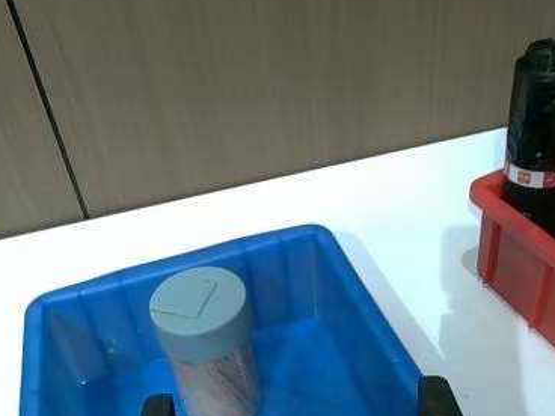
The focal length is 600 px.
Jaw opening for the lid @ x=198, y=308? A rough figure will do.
Roughly 0.05 metres.
